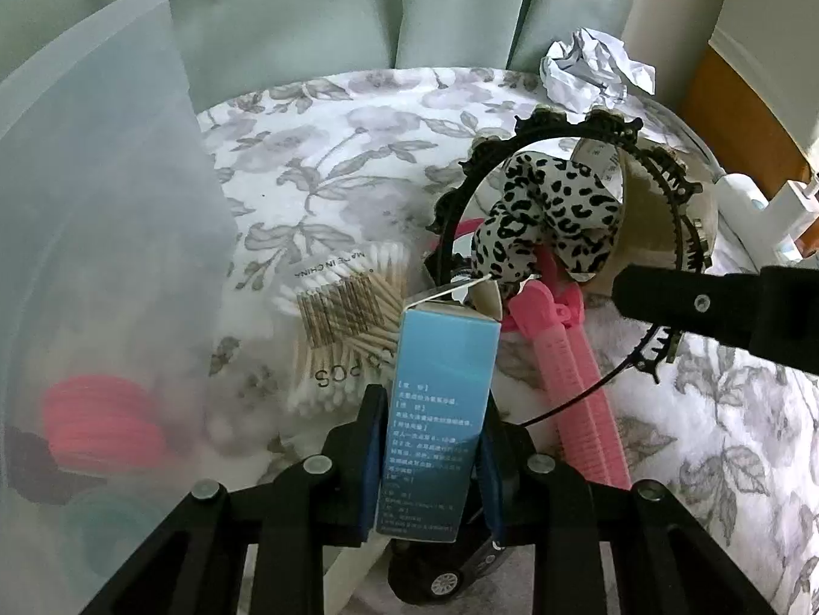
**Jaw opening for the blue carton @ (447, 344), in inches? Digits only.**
1.0

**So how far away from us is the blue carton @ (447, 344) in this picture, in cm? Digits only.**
9.2

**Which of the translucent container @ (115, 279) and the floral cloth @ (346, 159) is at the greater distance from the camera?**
floral cloth

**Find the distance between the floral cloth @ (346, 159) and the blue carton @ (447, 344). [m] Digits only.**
0.202

